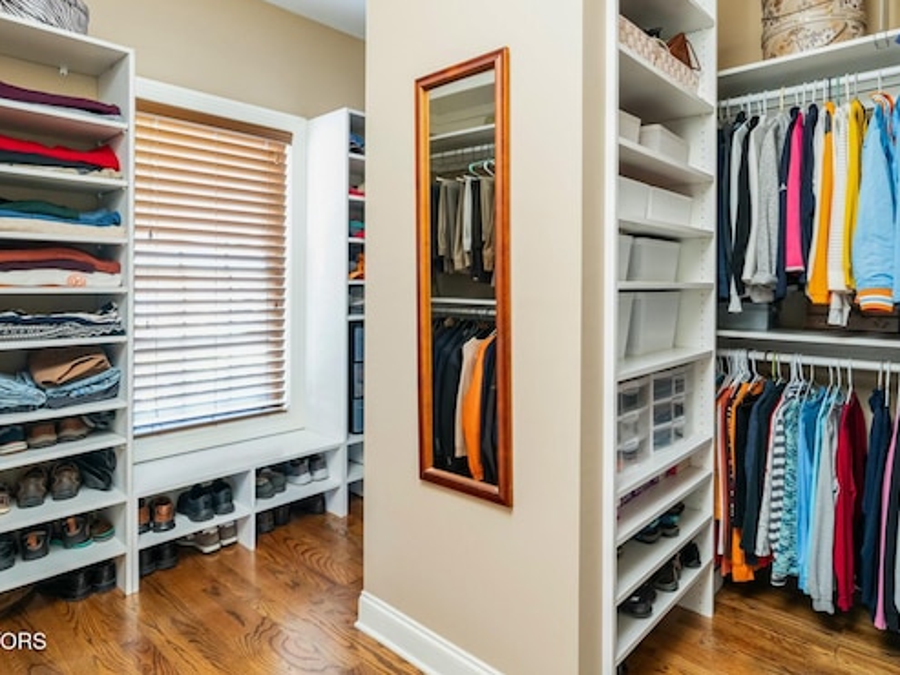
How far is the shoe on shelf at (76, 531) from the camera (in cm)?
217.0
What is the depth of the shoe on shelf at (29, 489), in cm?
208.8
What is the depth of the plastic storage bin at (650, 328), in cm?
193.8
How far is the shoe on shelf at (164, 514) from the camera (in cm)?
236.9
